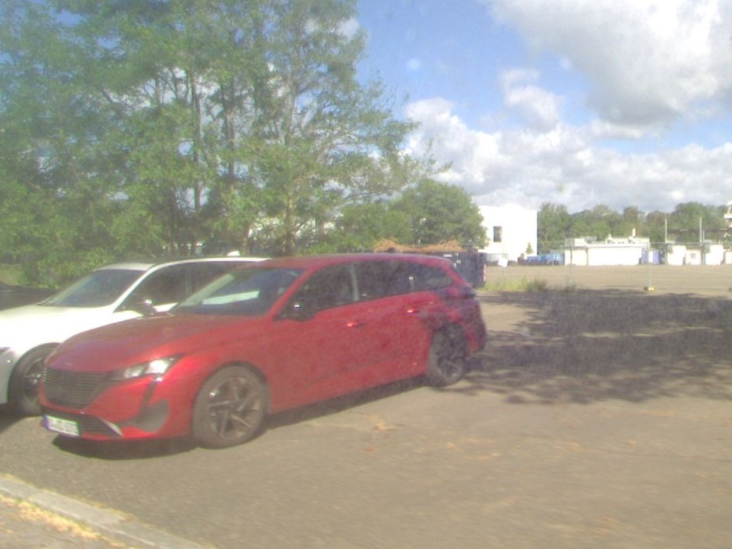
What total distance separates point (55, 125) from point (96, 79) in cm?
207

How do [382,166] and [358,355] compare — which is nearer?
[358,355]

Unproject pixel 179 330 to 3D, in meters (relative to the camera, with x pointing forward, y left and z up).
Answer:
(6.31, 1.44, -0.43)

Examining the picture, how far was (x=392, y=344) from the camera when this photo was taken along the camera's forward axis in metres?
7.47

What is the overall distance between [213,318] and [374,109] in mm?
18100

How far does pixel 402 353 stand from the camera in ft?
24.9

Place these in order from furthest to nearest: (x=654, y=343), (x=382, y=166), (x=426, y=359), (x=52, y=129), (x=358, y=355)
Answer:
(x=382, y=166) > (x=52, y=129) > (x=654, y=343) > (x=426, y=359) > (x=358, y=355)

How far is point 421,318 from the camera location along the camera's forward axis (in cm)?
775

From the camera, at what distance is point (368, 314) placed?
7.26m

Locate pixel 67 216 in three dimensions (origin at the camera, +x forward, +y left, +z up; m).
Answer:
(17.44, 6.27, 1.21)

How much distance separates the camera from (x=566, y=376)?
27.4 feet

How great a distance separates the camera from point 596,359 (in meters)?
9.37

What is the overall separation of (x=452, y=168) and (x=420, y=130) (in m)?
1.52

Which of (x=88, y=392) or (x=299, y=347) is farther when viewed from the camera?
(x=299, y=347)

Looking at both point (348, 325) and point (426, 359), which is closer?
point (348, 325)

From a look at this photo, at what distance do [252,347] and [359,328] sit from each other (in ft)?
3.93

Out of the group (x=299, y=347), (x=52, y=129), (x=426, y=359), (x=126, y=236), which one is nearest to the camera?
(x=299, y=347)

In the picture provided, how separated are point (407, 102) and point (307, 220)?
5477 mm

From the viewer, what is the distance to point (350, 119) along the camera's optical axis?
22.4 meters

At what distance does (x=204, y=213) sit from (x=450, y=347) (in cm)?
1523

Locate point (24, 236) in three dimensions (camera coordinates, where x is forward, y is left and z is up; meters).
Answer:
(19.31, 7.87, 0.88)

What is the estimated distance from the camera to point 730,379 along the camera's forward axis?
775 cm

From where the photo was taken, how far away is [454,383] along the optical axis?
26.9 ft
